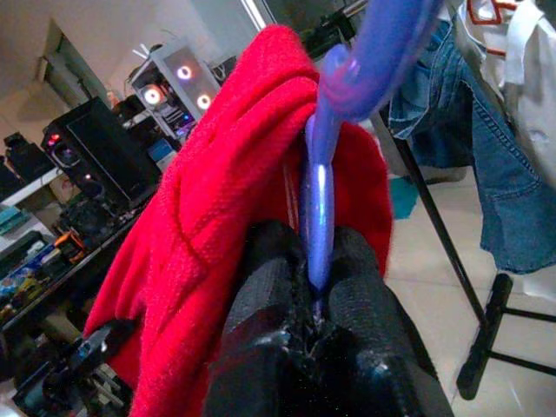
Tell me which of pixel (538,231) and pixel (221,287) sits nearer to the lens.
Pixel (221,287).
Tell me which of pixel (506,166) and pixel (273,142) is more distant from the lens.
Pixel (506,166).
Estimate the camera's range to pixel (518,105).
0.436 m.
